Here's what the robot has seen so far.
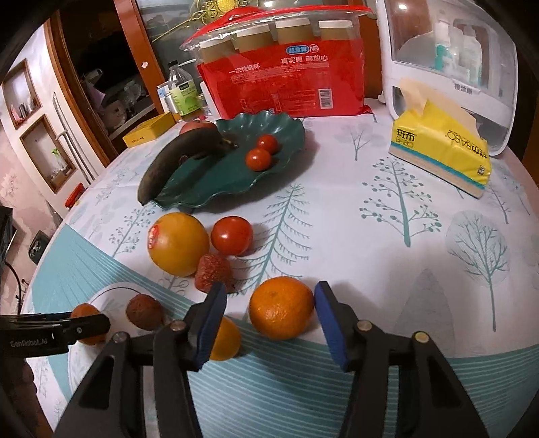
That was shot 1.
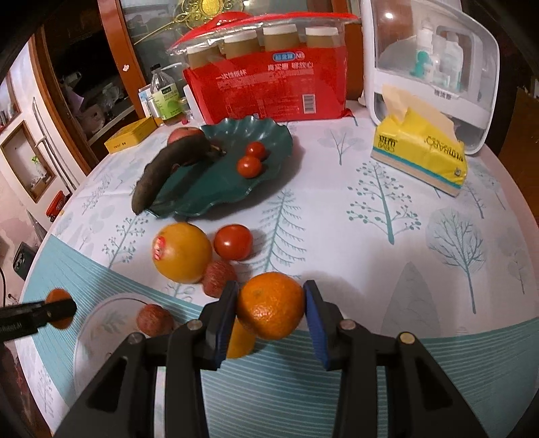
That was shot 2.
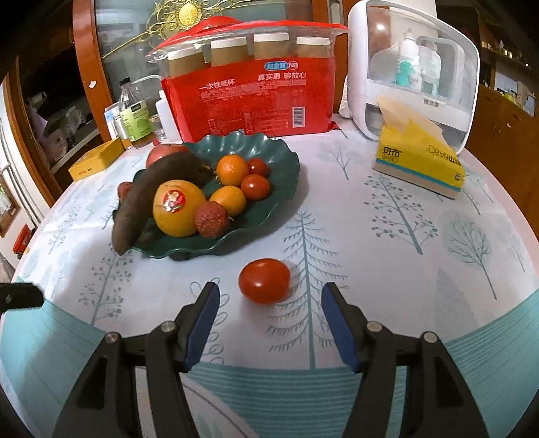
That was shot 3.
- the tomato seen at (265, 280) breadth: 3.6 cm
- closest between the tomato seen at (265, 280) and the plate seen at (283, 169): the tomato
